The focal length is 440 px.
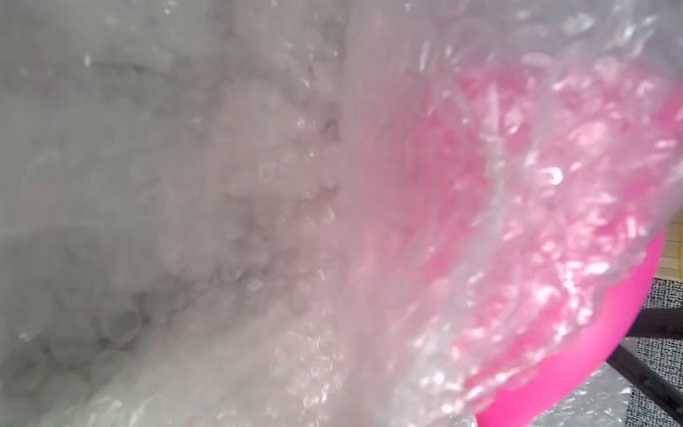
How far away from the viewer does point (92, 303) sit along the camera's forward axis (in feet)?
0.32

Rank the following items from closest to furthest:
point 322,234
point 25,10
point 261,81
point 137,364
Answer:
point 25,10, point 137,364, point 261,81, point 322,234

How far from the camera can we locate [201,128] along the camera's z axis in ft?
0.37

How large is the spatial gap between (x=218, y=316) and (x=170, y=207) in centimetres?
3.3

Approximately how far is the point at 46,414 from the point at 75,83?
68mm

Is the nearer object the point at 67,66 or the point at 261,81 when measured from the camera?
the point at 67,66

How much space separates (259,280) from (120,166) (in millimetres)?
51

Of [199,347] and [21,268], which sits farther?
[199,347]

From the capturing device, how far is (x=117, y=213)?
0.326 ft

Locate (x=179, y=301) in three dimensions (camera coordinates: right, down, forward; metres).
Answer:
(-0.043, 0.022, 0.113)

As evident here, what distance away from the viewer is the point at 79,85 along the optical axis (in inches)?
3.61

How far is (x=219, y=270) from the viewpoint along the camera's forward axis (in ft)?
0.40

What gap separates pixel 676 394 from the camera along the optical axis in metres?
0.21

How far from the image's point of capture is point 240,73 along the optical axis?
0.12 m

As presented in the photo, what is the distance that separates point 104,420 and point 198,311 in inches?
1.27

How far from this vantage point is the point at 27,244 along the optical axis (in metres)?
0.09

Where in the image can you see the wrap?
(557, 31)

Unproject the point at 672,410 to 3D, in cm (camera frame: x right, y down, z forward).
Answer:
(14.9, 8.4, 20.7)
